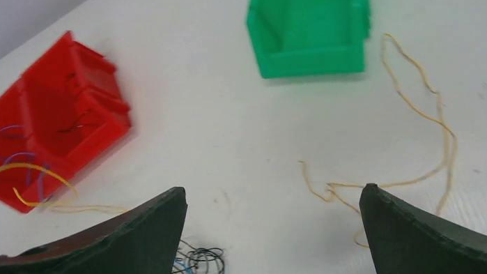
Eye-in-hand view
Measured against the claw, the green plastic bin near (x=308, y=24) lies right.
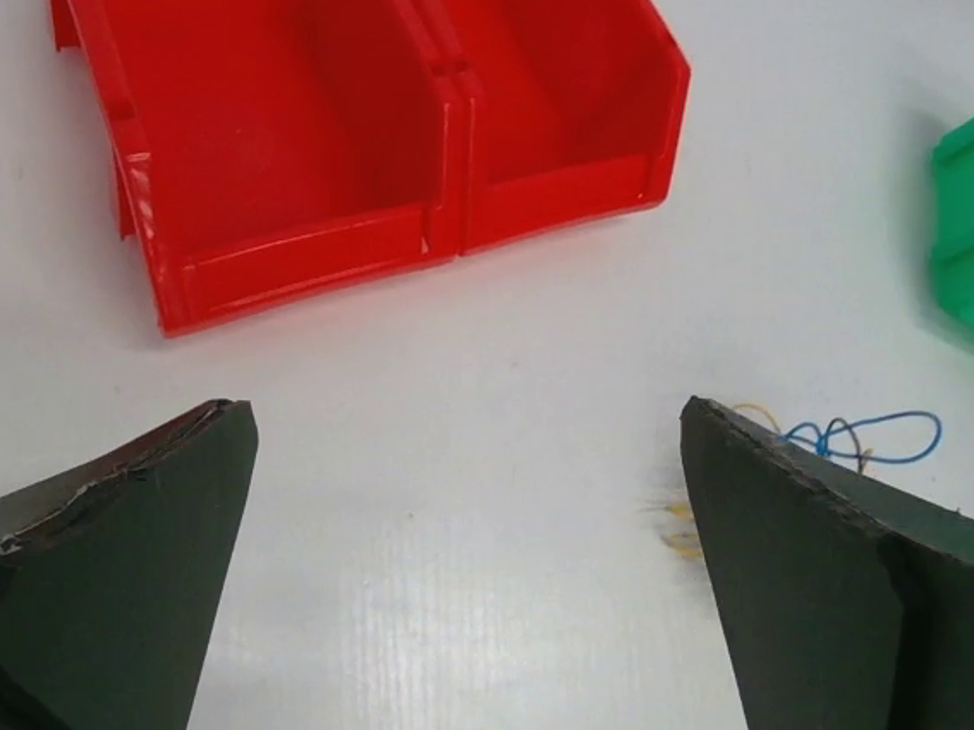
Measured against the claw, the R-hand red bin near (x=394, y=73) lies left.
